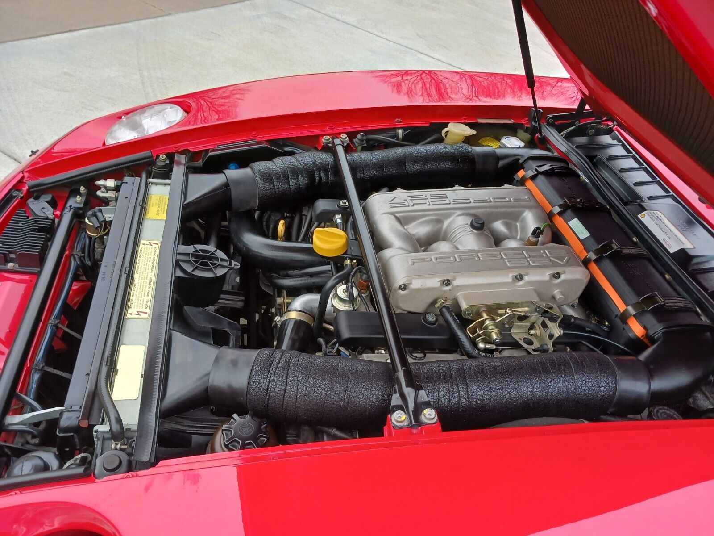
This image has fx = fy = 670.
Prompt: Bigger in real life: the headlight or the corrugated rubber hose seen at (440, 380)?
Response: The corrugated rubber hose.

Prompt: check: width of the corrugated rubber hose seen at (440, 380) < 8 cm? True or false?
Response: False.

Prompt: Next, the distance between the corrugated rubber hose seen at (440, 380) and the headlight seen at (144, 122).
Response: Roughly 92.6 cm.

